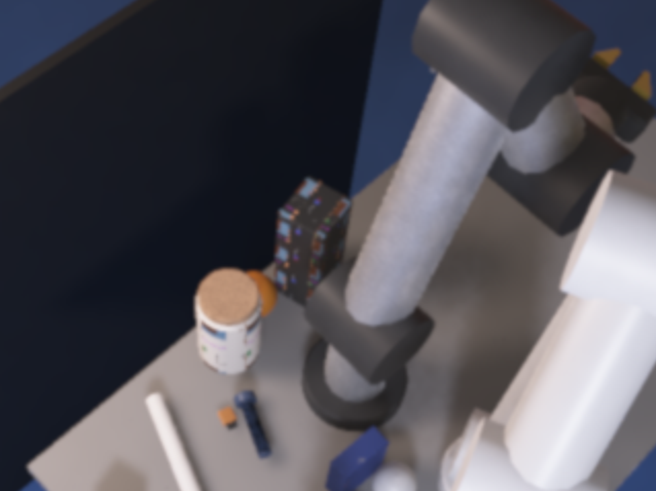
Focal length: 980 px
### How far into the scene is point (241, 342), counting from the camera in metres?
About 1.28 meters

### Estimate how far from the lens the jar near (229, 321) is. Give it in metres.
About 1.23 meters

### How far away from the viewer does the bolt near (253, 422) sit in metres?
About 1.30 meters

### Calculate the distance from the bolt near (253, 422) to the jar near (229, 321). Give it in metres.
About 0.16 meters

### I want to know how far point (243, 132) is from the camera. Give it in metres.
About 1.90 meters

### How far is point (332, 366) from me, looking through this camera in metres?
About 1.28 meters

